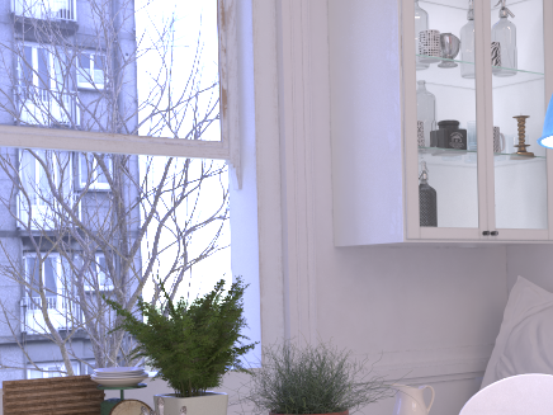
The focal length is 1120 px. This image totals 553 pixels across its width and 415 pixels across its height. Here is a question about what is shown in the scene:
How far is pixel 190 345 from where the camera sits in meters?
3.09

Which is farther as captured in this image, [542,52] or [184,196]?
[184,196]

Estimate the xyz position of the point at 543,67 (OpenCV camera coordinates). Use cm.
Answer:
(103, -54, 435)

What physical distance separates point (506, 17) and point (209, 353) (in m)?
1.87

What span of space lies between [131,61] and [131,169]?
364 cm

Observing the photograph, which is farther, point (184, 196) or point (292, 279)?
point (184, 196)

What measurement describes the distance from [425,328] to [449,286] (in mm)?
216

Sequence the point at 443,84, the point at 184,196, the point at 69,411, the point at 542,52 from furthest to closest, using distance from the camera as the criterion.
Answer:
the point at 184,196
the point at 542,52
the point at 443,84
the point at 69,411

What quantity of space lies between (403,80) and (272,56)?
0.51m

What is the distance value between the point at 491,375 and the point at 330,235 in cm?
91

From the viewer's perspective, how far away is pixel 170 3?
4.02 meters

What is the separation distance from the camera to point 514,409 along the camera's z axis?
2.92m

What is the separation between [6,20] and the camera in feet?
12.0

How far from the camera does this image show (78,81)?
379 cm

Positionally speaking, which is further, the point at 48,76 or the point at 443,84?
the point at 443,84

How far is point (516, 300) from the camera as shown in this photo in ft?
14.7

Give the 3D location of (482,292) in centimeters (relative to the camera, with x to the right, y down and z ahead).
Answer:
(86, 35, 463)

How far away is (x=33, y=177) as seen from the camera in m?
7.12

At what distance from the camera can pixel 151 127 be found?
155 inches

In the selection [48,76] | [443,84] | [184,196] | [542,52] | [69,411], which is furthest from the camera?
[184,196]

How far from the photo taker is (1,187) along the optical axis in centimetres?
699

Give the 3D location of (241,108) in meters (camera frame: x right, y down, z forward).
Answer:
(-0.12, -0.35, 4.13)

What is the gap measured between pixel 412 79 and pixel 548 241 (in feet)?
2.97
